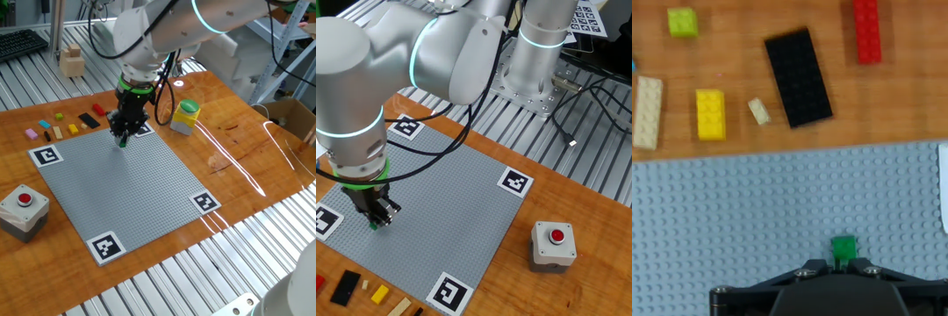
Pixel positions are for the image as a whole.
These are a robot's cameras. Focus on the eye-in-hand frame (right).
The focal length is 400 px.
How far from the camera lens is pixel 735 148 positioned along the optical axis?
0.966 ft

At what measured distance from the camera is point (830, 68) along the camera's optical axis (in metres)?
0.281

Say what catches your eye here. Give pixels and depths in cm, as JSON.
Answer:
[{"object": "green block", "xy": [844, 250], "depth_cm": 27.6}, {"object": "baseplate", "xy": [776, 202], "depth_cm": 29.1}]

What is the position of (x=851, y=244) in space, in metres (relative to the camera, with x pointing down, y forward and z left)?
(0.061, 0.276, -0.043)

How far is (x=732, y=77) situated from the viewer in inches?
11.48

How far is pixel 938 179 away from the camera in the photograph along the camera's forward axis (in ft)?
0.897

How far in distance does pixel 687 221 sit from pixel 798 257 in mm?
85

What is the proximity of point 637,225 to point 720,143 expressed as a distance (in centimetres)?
8.6

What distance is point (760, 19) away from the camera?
28.6 cm

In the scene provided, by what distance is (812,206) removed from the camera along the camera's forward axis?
0.287 m

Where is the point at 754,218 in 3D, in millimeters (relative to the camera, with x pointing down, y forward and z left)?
(44, 293, 26)

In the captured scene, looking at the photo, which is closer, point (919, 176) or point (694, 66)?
point (919, 176)

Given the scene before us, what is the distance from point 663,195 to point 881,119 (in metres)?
0.167

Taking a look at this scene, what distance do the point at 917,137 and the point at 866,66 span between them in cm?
6.2

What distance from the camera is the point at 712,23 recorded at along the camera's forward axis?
291 mm

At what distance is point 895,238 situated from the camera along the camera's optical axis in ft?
0.911

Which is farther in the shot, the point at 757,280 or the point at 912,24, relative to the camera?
the point at 757,280
